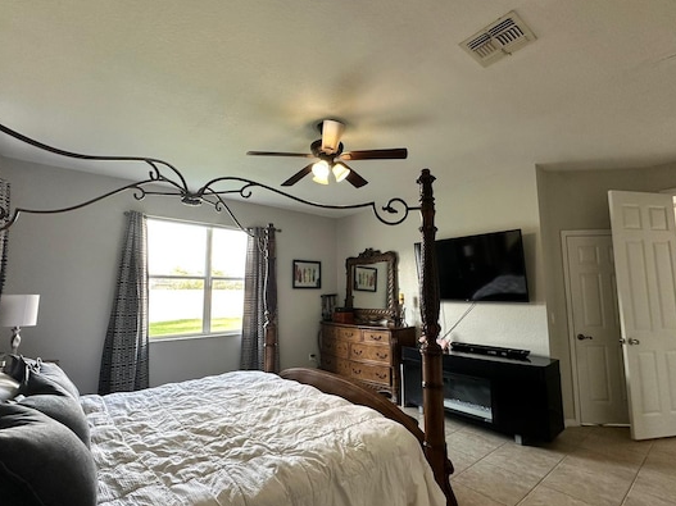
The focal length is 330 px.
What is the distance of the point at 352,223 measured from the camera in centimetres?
561

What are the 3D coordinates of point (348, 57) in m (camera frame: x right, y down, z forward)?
(0.06, -1.10, 1.89)

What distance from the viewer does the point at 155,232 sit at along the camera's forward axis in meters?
4.25

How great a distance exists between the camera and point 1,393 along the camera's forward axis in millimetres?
1606

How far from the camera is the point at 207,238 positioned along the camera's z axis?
4647mm

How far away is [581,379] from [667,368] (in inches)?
27.8

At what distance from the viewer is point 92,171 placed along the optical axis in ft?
12.1

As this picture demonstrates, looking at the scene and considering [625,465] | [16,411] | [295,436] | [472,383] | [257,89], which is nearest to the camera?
[16,411]

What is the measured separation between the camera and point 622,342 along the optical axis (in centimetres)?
317

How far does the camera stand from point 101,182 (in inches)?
150

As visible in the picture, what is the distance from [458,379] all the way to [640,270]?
2073 millimetres

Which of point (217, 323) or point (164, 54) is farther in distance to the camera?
point (217, 323)

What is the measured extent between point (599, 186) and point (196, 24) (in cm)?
407

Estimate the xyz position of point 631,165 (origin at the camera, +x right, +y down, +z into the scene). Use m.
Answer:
(3.10, -0.92, 3.51)

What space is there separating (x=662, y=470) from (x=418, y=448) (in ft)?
7.55

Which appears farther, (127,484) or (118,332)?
(118,332)

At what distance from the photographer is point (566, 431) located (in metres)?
3.27

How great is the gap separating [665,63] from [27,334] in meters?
5.49

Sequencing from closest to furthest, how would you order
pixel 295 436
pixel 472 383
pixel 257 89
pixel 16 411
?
pixel 16 411 < pixel 295 436 < pixel 257 89 < pixel 472 383

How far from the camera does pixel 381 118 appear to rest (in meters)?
2.54

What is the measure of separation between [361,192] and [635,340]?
10.7 feet

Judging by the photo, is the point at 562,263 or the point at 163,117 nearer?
the point at 163,117

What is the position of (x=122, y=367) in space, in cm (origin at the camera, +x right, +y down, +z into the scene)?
(-231, 123, 358)
